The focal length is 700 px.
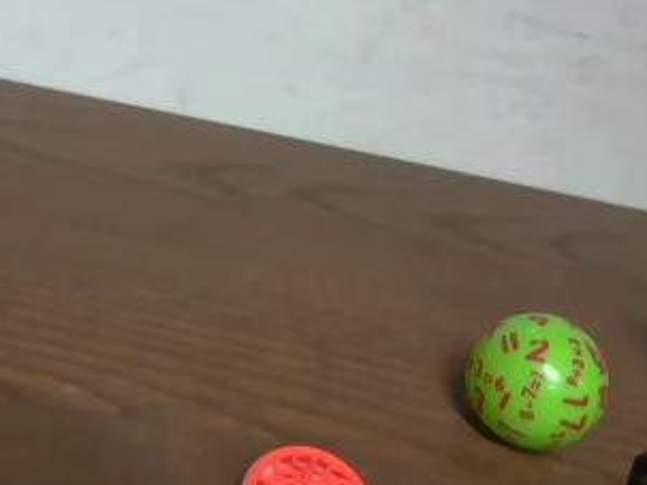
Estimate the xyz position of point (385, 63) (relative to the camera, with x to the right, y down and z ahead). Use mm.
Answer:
(49, -146, 568)

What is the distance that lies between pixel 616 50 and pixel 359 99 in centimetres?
20.9

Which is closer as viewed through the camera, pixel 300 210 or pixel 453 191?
pixel 300 210

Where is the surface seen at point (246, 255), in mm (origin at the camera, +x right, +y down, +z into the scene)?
(-50, 8, 442)

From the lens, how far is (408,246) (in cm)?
50.1

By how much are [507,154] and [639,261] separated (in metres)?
0.139

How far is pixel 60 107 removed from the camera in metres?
0.552

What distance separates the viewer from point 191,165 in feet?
1.721

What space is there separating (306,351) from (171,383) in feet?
0.259

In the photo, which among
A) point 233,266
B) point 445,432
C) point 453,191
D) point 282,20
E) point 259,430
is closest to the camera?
point 259,430

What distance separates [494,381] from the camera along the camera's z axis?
0.332 meters

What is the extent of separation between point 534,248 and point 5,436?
404 millimetres

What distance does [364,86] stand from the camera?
0.578m

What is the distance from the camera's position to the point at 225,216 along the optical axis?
47.4 cm

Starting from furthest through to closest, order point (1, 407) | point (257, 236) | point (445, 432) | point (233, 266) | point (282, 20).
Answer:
point (282, 20) > point (257, 236) > point (233, 266) > point (445, 432) > point (1, 407)

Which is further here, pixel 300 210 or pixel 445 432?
pixel 300 210

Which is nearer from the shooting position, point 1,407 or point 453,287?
point 1,407

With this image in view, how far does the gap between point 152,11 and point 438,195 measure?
0.274 m

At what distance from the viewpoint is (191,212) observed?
468mm

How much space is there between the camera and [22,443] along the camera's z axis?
28.2 centimetres

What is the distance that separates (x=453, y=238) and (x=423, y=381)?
0.171 m

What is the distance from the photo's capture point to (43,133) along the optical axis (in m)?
0.511

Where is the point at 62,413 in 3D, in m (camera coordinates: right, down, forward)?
(-0.116, 0.076, 0.301)
